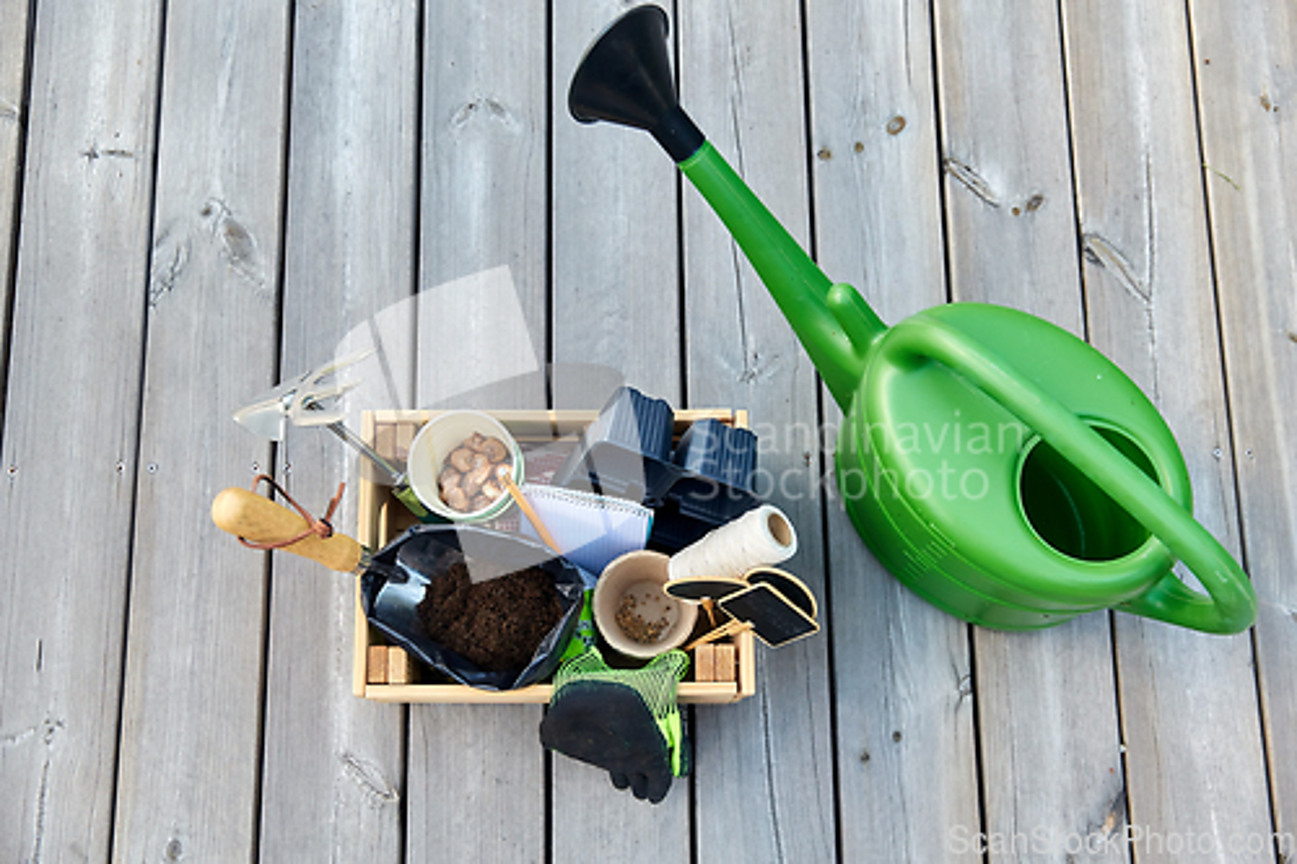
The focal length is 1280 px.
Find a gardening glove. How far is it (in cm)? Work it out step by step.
Position in the image: (621, 722)
Edges: (559, 673), (686, 771)
Apparent span = sqrt((686 - 559)^2 + (771 - 673)^2) = 160 px
Real span: about 14.0 cm
Distance from the camera = focal length * real span / apparent span = 1280 * 14.0 / 160 = 112.0 cm
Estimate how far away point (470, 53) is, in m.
1.52
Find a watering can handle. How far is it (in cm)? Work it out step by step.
Position in the image: (1106, 473)
Edges: (924, 320), (1251, 624)
Apparent span = sqrt((1251 - 924)^2 + (624 - 320)^2) = 446 px
Real span: about 34.1 cm
Distance from the camera = focal length * real span / apparent span = 1280 * 34.1 / 446 = 97.9 cm
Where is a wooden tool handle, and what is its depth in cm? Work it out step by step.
Position in the image: (281, 528)
Edges: (214, 502), (359, 561)
Apparent span = sqrt((359 - 214)^2 + (561 - 502)^2) = 157 px
Real span: about 11.7 cm
Distance from the camera = focal length * real span / apparent span = 1280 * 11.7 / 157 = 95.4 cm
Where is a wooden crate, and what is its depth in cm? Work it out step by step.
Position in the image: (395, 520)
Edges: (359, 535), (753, 639)
Apparent span = sqrt((753 - 359)^2 + (639 - 535)^2) = 407 px
Real span: about 37.5 cm
Distance from the camera = focal length * real span / apparent span = 1280 * 37.5 / 407 = 117.9 cm
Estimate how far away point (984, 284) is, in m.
1.47
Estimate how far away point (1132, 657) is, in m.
1.38
